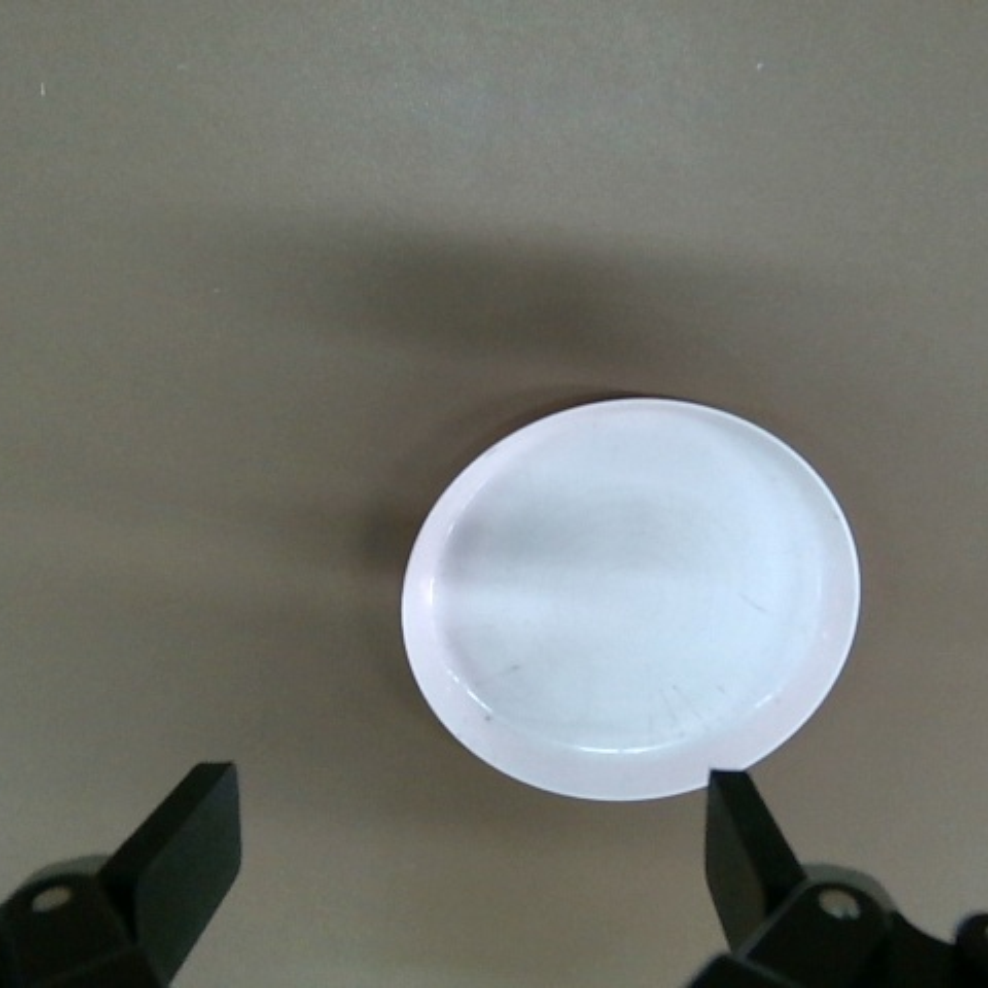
Operator: Left or right: where is the pink plate @ [630, 597] relative to the jaws? Use a full sentence.
Robot: The pink plate @ [630, 597] lies to the gripper's right.
Operator: What is the depth value of the pink plate @ [630, 597], in cm? Use a full sentence.
Robot: In camera coordinates, the pink plate @ [630, 597] has a depth of 33.6 cm.
